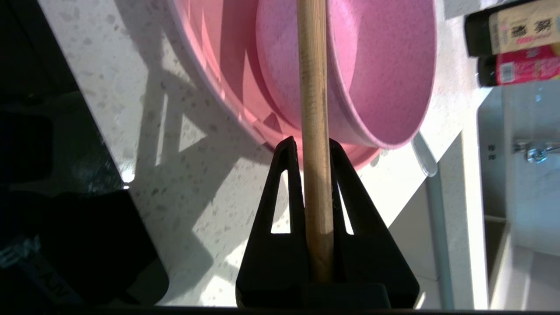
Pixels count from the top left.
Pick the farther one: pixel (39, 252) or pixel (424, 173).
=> pixel (424, 173)
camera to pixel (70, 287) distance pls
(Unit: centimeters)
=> 9.2 cm
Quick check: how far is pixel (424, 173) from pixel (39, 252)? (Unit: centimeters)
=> 32.9 cm
